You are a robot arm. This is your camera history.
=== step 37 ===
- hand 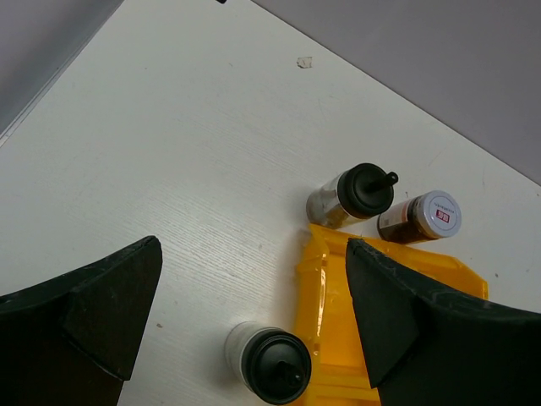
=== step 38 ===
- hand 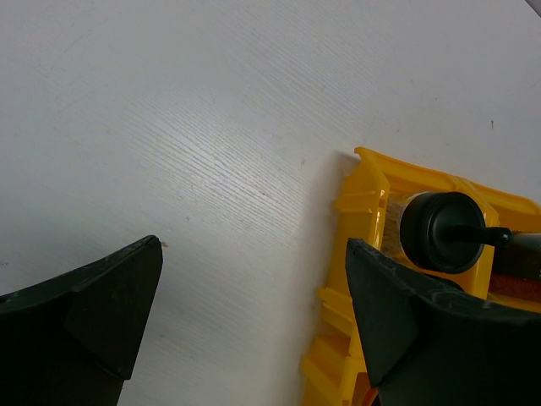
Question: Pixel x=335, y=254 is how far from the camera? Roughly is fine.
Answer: About 13 inches.

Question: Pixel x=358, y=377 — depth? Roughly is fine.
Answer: About 10 inches.

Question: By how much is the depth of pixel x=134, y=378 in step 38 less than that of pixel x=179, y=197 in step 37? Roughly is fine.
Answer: 5 inches.

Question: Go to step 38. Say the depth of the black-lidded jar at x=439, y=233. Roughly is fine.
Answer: About 9 inches.

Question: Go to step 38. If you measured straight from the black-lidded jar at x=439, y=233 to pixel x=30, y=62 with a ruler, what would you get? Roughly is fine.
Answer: About 13 inches.

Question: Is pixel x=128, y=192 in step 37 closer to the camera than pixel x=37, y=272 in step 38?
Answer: No.

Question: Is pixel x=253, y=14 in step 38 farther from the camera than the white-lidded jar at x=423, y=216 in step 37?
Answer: No.

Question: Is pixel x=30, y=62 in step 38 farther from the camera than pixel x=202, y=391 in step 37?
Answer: No.

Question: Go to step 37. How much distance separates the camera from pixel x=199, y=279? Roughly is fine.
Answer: About 16 inches.

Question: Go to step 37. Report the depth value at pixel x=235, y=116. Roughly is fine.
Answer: About 19 inches.

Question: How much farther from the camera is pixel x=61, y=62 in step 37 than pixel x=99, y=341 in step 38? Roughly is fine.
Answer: 13 inches.

